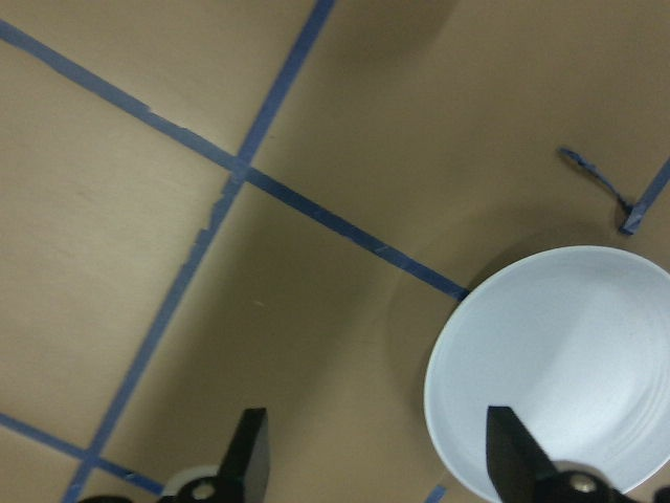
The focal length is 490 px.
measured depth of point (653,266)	0.313 m
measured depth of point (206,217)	0.315 m
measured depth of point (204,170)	0.308 m
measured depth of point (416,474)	0.370 m
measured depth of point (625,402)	0.361 m
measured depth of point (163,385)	0.341 m
